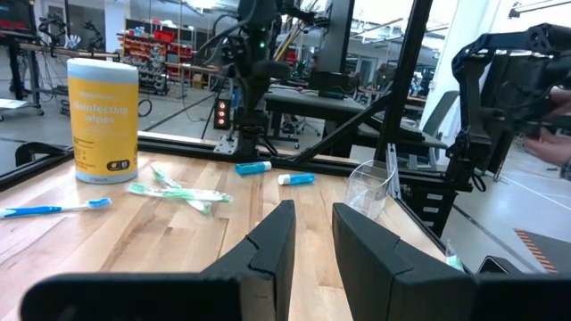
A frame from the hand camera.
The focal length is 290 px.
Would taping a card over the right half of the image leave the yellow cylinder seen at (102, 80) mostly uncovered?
yes
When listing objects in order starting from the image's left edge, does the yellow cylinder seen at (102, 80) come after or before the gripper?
before
